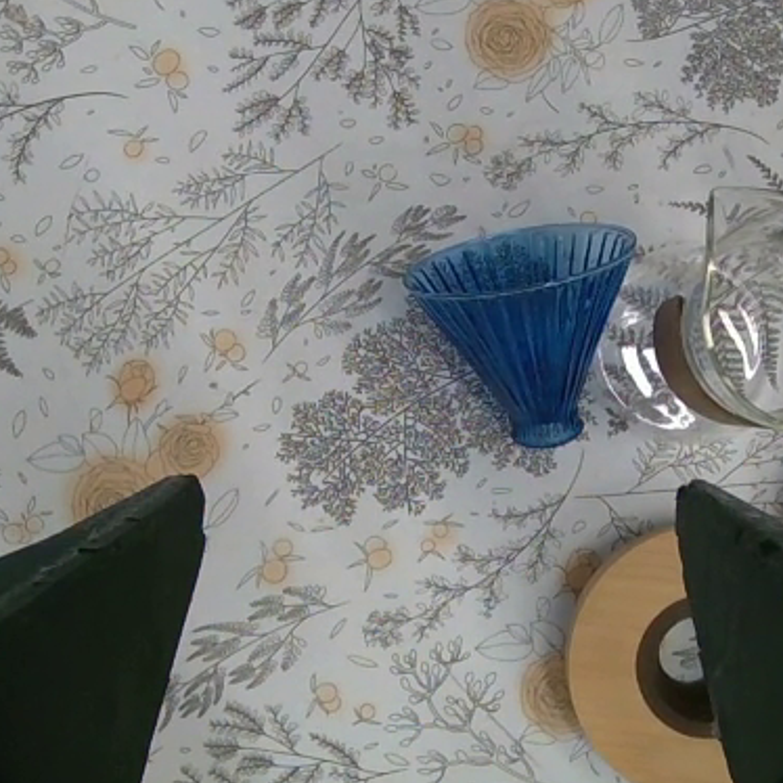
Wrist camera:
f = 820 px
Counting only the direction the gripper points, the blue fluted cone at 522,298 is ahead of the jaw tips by 13.6 cm.
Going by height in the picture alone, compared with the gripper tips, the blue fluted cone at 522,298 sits higher.
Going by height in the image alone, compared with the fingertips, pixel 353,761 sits lower.
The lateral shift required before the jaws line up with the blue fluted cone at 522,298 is 2.9 cm right.
